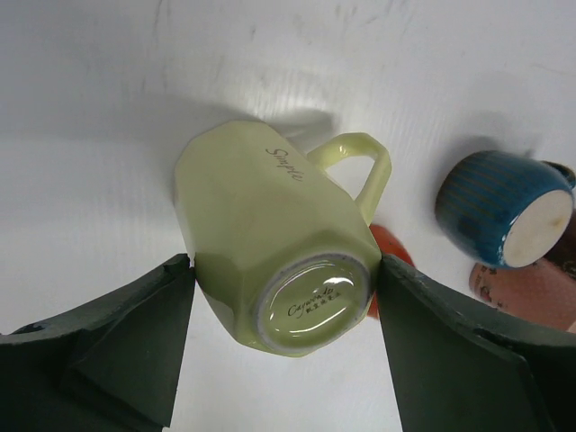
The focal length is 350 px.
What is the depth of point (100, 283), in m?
0.22
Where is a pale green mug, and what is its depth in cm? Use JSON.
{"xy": [281, 243], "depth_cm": 11.6}
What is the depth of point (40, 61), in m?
0.16
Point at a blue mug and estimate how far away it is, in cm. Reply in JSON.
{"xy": [505, 204], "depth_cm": 23.2}
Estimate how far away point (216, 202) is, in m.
0.14
